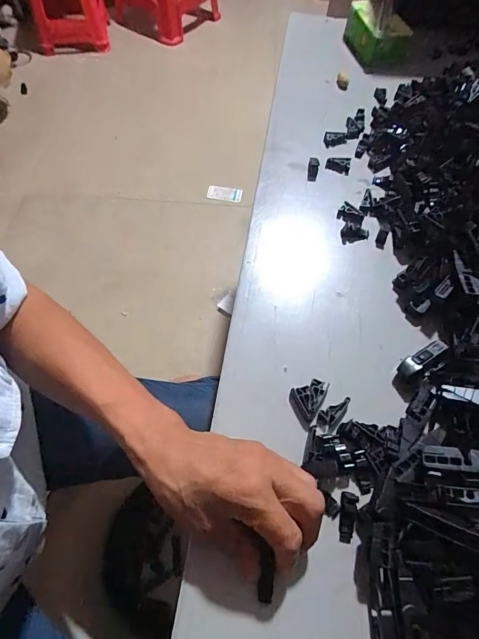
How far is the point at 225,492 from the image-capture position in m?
0.222

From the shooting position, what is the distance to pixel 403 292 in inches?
14.44

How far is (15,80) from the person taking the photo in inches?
55.85

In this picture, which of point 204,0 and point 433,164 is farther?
point 204,0

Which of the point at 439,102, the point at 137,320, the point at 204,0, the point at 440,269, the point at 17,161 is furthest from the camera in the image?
the point at 204,0

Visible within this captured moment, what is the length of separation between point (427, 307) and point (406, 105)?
0.328 meters

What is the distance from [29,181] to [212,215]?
859mm

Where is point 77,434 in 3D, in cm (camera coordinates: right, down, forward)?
(-18.8, 13.3, 42.0)

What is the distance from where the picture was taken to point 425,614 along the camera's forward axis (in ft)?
0.751

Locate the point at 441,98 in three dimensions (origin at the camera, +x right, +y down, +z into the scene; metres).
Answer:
(0.264, -0.287, 0.472)

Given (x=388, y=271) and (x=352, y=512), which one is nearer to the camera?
(x=352, y=512)

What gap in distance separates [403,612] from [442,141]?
18.28 inches

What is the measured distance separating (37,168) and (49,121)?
20.3 cm

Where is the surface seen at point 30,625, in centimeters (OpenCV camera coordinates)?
(-19.6, 28.8, 34.0)

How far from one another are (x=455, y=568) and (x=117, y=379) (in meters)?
0.270

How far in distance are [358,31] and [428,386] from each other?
62.3 centimetres

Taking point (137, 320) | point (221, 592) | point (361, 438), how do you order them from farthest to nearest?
point (137, 320)
point (361, 438)
point (221, 592)

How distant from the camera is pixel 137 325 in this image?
0.969 m

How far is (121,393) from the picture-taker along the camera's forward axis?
0.290 m

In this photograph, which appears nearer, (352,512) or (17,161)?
(352,512)

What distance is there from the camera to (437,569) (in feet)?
0.767

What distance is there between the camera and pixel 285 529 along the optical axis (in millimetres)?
222

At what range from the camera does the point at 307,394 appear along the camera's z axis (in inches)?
12.20
